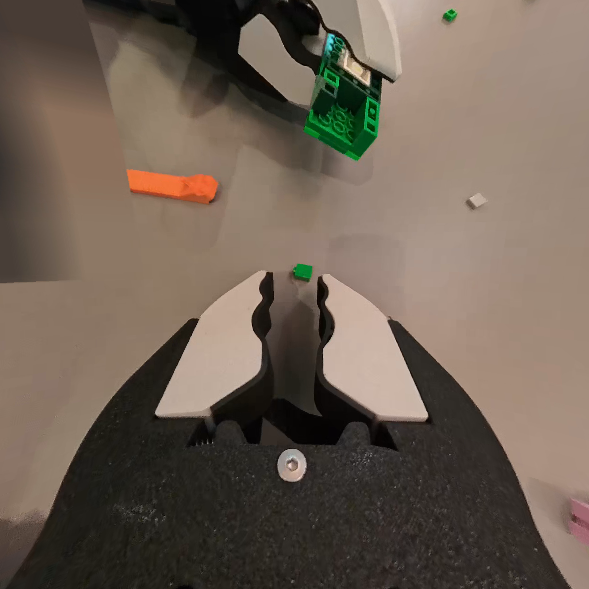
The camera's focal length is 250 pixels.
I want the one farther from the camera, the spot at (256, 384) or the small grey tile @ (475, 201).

The small grey tile @ (475, 201), by depth.

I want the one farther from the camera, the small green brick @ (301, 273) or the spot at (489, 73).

The spot at (489, 73), by depth.

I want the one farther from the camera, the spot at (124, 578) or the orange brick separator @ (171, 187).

The orange brick separator @ (171, 187), by depth.

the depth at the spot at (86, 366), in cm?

I'd estimate 15.3 cm.

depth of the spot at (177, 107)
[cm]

I'd say 19.9 cm.

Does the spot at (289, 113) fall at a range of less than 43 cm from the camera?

yes

